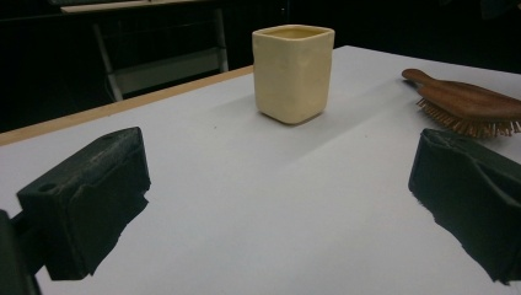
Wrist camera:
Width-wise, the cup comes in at 0.098 m.
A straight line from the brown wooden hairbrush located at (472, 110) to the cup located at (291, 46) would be 0.207 m long.
